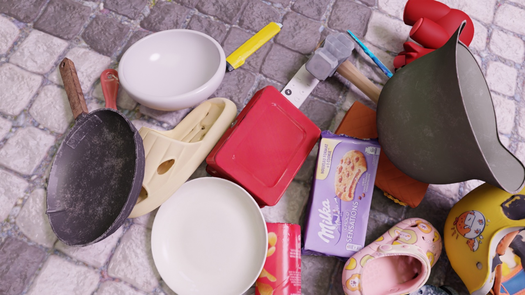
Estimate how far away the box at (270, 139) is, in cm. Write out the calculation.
Edges: (276, 88), (212, 176)
Real span across the view ≈ 17.3 cm
Apparent span = sqrt((276 - 212)^2 + (176 - 88)^2) = 109 px
Focal length ≈ 380 px
Distance from the camera = focal length * real span / apparent span = 380 * 17.3 / 109 = 60.3 cm
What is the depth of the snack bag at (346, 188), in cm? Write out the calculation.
Edges: (352, 137), (331, 256)
Real span across the view ≈ 19.0 cm
Apparent span = sqrt((352 - 331)^2 + (256 - 137)^2) = 121 px
Distance from the camera = focal length * real span / apparent span = 380 * 19.0 / 121 = 59.7 cm
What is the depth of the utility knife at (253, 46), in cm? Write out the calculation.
Edges: (226, 68), (279, 23)
Real span across the view ≈ 13.4 cm
Apparent span = sqrt((279 - 226)^2 + (68 - 23)^2) = 70 px
Distance from the camera = focal length * real span / apparent span = 380 * 13.4 / 70 = 72.7 cm
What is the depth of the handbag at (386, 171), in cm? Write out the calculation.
Edges: (346, 111), (419, 204)
Real span across the view ≈ 20.2 cm
Apparent span = sqrt((419 - 346)^2 + (204 - 111)^2) = 118 px
Distance from the camera = focal length * real span / apparent span = 380 * 20.2 / 118 = 65.1 cm
